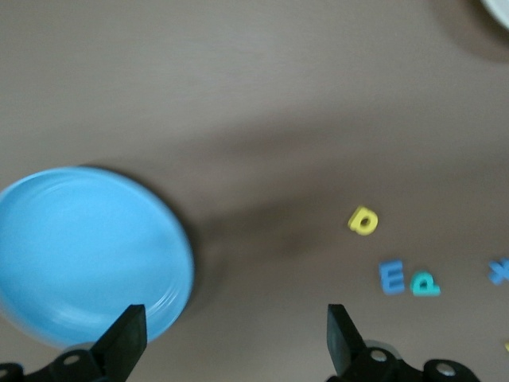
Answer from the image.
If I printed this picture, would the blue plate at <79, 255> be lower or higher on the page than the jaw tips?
In the picture, the blue plate at <79, 255> appears higher than the jaw tips.

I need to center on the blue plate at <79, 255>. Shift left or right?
Pretty sure it's left.

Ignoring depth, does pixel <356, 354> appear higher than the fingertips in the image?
No.

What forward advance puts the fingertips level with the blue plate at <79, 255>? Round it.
Roughly 14 centimeters ahead of the tips.

